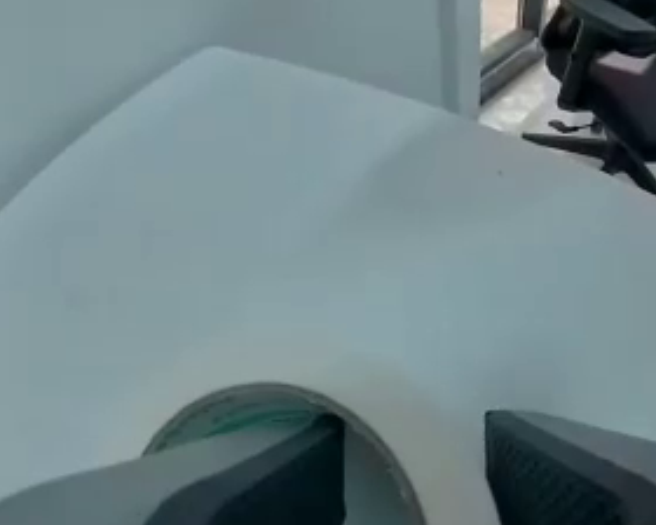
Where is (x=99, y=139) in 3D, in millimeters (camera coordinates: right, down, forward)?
(-237, -120, 333)

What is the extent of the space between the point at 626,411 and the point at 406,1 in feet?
2.252

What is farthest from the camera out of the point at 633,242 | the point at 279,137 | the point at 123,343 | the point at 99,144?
the point at 99,144

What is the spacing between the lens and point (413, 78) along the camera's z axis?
659 millimetres

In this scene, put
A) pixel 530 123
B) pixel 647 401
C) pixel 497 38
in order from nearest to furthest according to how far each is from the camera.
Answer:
pixel 647 401 → pixel 530 123 → pixel 497 38

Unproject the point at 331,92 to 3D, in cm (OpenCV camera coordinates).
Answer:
(-0.1, -14.6, 28.9)

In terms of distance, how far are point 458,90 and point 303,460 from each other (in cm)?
88.3

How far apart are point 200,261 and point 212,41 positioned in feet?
1.123

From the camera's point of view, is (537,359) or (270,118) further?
(270,118)

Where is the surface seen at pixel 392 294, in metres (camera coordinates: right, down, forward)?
(0.034, 0.017, 0.187)

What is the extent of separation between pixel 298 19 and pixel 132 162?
33.4cm

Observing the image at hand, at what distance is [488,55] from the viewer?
1199 mm

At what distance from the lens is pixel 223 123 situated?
0.296m

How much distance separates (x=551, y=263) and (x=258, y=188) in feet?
0.639

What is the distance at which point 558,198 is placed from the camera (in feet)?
0.627

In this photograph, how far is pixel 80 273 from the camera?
0.798ft

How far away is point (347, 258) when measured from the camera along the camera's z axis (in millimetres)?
203

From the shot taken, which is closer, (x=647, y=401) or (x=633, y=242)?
(x=647, y=401)

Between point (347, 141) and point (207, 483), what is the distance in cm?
23.3

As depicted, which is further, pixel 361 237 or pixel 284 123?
pixel 284 123

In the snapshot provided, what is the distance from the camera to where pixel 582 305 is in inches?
6.17

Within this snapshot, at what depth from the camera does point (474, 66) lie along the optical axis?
748 millimetres

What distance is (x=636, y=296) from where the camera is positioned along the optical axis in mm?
150
